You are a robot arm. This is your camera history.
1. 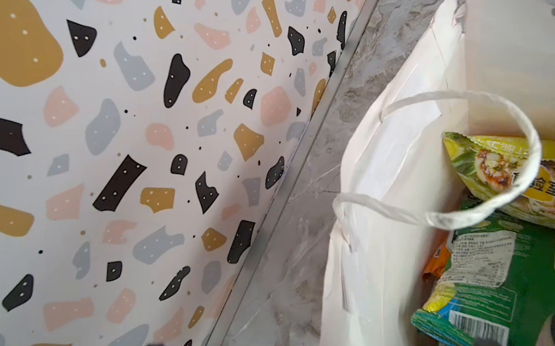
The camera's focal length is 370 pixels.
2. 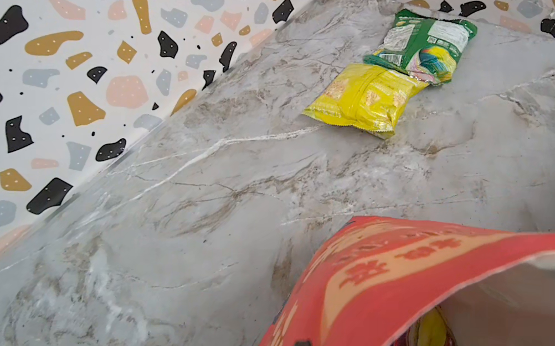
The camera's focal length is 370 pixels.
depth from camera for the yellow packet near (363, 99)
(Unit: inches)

18.0 inches.

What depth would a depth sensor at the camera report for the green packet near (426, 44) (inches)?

19.9 inches.

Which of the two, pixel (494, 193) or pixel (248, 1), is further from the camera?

Pixel (248, 1).

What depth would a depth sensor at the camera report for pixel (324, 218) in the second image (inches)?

16.8 inches.

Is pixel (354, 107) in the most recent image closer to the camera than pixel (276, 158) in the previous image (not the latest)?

Yes.

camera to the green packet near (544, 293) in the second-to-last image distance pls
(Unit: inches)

8.8 inches.

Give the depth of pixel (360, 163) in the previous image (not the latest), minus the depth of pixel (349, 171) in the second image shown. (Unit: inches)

-10.4 inches.

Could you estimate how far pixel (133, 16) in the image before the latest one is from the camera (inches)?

13.5 inches.

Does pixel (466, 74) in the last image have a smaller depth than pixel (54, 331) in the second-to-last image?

No.

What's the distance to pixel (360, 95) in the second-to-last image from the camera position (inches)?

20.3 inches.

